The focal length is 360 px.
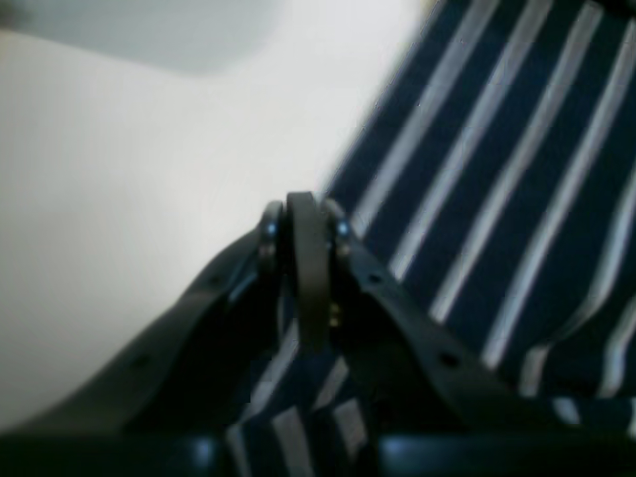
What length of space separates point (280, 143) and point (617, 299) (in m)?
0.166

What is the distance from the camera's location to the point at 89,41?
200mm

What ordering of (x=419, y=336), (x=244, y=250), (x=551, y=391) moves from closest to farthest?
1. (x=419, y=336)
2. (x=244, y=250)
3. (x=551, y=391)

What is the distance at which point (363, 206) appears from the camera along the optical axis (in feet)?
0.558

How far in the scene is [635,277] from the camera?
16.1 centimetres

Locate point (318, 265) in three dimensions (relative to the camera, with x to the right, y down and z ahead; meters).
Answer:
(0.000, 0.007, 0.093)

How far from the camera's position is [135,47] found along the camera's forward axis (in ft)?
0.646

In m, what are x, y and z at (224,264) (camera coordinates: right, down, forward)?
(-0.023, 0.006, 0.088)

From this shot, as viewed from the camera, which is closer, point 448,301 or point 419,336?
point 419,336

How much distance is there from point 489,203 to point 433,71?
0.232ft

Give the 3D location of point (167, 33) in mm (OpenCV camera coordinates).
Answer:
(-84, -115, 197)

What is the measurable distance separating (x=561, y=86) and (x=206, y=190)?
179mm

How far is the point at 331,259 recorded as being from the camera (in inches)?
3.72

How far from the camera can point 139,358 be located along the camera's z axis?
2.35 inches

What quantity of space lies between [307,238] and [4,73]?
0.749 ft

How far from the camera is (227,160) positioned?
0.179 meters

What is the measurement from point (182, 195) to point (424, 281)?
123 mm

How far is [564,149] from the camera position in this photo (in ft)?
0.567

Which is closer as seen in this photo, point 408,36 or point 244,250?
point 244,250

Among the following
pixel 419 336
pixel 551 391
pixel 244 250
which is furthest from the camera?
pixel 551 391

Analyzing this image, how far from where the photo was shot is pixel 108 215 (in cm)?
17.6

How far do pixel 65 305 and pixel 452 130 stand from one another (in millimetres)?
205

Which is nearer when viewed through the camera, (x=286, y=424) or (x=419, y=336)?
(x=419, y=336)
